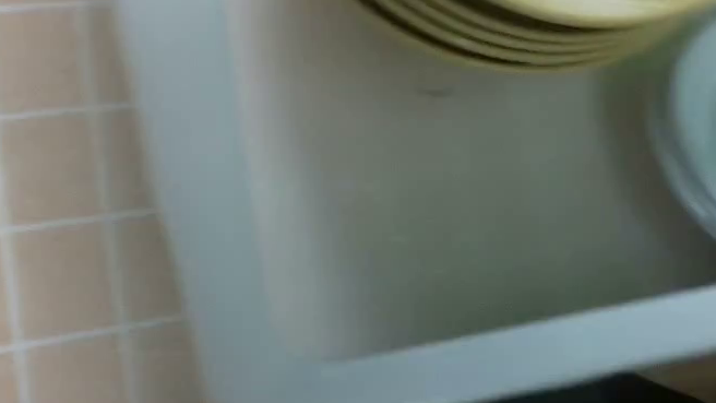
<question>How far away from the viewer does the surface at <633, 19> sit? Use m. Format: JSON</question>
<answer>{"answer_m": 0.367}</answer>
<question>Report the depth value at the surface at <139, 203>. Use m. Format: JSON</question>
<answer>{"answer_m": 0.429}</answer>
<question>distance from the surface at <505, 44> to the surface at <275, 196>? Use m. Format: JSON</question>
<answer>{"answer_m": 0.128}</answer>
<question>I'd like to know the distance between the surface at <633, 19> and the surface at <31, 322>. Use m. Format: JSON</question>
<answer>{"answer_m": 0.263}</answer>
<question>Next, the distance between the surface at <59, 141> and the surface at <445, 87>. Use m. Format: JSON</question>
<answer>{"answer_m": 0.175}</answer>
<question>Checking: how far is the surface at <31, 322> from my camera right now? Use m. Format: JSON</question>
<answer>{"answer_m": 0.407}</answer>
